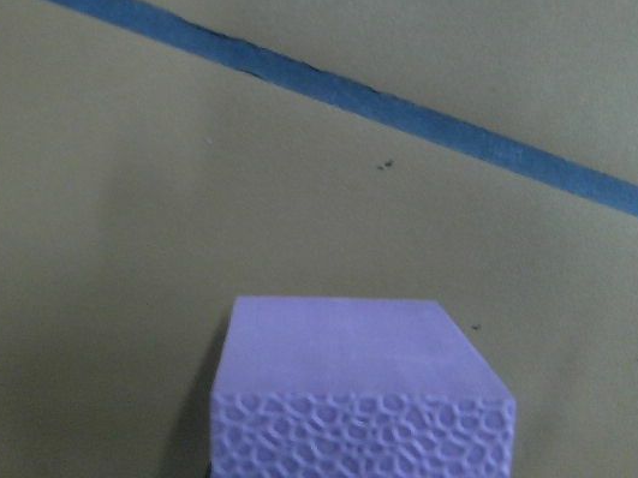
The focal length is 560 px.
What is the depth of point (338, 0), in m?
0.176
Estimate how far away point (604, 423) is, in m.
0.195
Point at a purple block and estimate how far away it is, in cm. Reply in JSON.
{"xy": [363, 393], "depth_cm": 11.2}
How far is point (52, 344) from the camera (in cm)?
18.1
